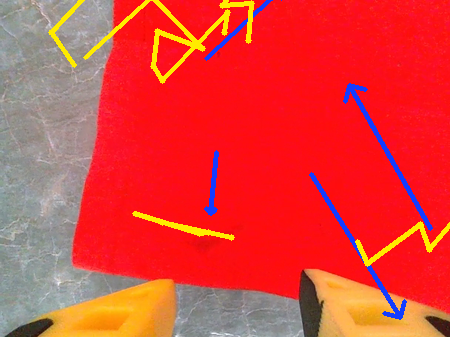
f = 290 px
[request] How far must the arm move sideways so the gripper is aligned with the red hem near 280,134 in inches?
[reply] Probably 0.9 in right.
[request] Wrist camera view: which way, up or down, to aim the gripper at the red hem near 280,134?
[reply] Go up.
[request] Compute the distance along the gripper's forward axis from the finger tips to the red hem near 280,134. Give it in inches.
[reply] 3.0 in.
